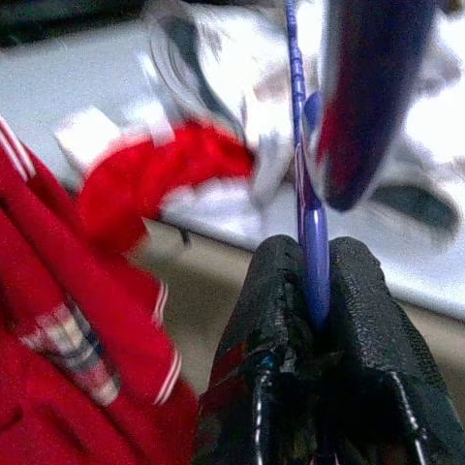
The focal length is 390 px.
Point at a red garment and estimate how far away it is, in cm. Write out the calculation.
Pixel: (124, 191)
Edges: (83, 223), (227, 136)
Apparent size = sqrt((227 - 83)^2 + (223 - 136)^2) = 168 px
Physical size: about 13.2 cm
Depth = focal length * physical size / apparent size = 390 * 13.2 / 168 = 30.6 cm
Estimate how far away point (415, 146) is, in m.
0.254
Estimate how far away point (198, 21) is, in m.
0.376
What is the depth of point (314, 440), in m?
0.060
